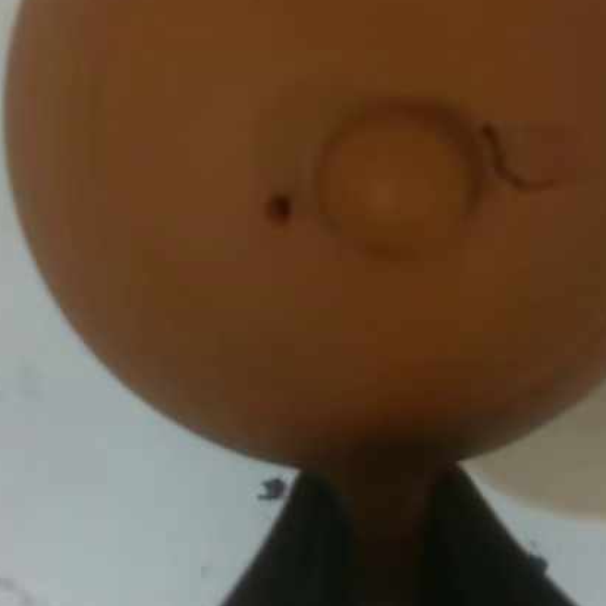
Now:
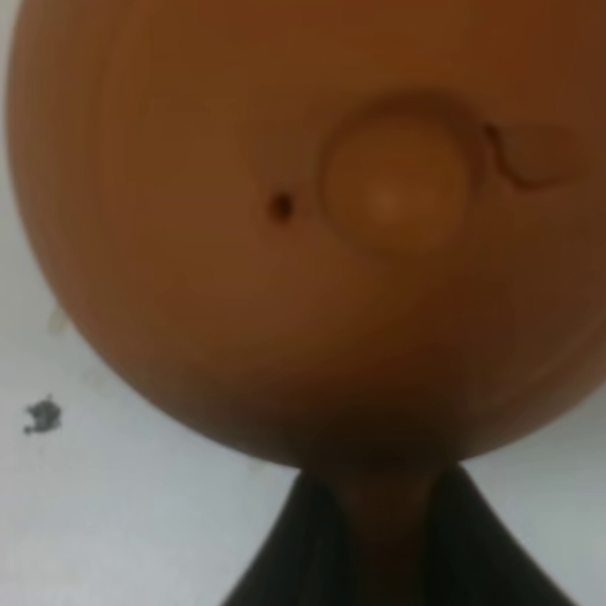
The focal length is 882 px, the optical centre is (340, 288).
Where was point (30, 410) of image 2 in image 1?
[261, 481]
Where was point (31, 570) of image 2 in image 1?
hidden
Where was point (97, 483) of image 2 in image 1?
hidden
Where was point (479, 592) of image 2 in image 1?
on the gripper
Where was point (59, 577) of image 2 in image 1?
out of view
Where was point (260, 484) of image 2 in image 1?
hidden
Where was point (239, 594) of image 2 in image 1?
on the gripper
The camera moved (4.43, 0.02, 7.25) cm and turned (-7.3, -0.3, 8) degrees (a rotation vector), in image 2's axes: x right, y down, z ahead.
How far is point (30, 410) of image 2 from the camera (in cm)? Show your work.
Same point in image 1: (261, 481)
Lens distortion: small
Corrected for the turn = (261, 481) rotated by (7.3, 0.3, -8) degrees = (287, 375)
Disparity in x = 287 − 30 = 257 px
Pixels from centre = 287 − 340 = -53 px
Depth = (focal length × move right − pixels from centre × move ahead) / disparity = (882 × 4.43 − (-53) × 7.25) / 257 = (3907.26 − (-384.25)) / 257 = 4291.51 / 257 = 16.7 cm
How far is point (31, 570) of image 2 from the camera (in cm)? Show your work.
Same point in image 1: hidden, so can't triangulate
Estimated depth ≈ 17.1 cm
